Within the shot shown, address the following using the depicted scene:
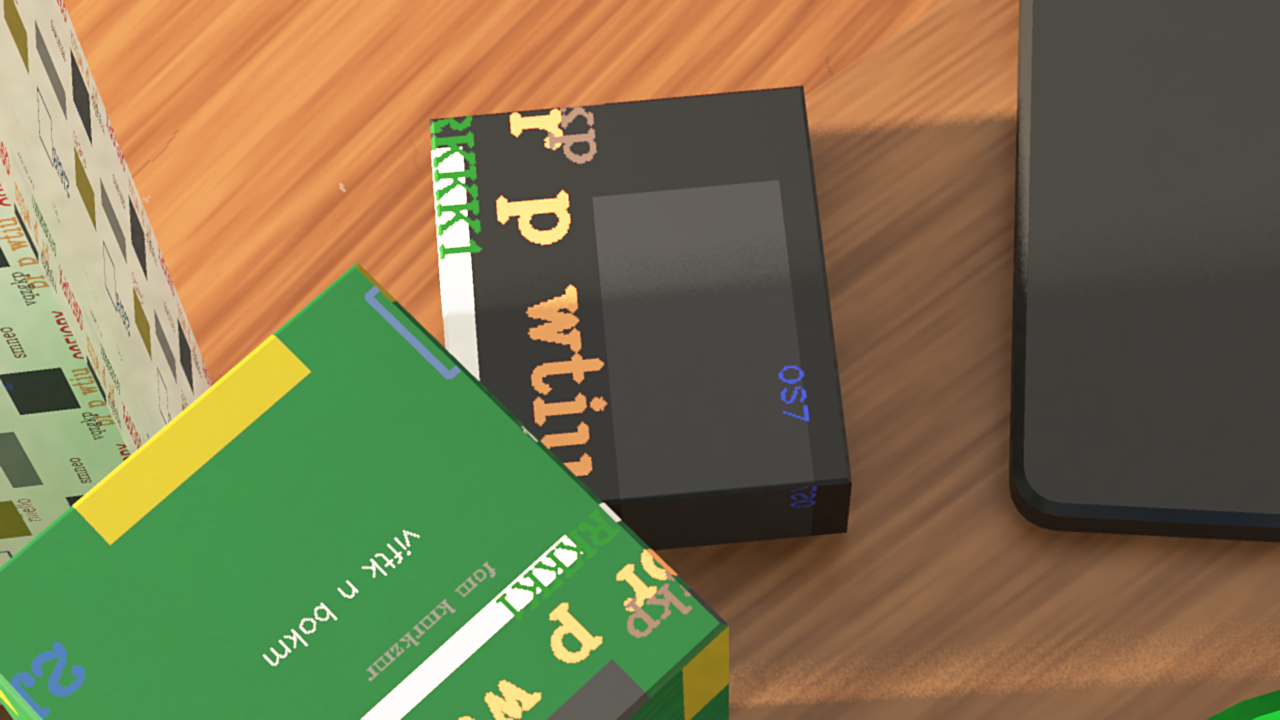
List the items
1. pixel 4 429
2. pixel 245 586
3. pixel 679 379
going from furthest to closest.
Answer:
1. pixel 679 379
2. pixel 4 429
3. pixel 245 586

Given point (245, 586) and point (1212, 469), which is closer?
point (245, 586)

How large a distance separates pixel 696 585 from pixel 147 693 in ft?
0.764

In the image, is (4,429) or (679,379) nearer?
(4,429)

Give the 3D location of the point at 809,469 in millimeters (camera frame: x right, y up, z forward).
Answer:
(31, -20, 583)

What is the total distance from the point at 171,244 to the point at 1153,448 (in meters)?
0.197

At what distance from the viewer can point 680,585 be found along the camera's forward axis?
38.6cm

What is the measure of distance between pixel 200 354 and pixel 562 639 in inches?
9.16

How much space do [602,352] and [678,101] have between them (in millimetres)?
54

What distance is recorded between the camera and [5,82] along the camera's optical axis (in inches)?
16.43

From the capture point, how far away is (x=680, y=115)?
61.2 cm

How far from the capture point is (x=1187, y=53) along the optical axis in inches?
24.91

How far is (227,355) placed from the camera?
0.626 m

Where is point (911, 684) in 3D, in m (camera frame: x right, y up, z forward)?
(0.051, -0.061, 0.596)

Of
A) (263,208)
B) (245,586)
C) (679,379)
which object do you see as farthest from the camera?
(263,208)

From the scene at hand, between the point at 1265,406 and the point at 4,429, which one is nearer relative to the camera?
the point at 4,429

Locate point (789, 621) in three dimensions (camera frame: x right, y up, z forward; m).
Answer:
(0.028, -0.049, 0.602)

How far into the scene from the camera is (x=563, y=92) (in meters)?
0.647

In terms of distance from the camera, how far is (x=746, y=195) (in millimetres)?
605

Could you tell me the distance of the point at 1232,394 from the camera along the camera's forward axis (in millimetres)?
604

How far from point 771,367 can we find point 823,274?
0.070 ft

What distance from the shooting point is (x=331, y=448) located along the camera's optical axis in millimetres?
394

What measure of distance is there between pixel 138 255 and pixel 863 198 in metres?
0.167
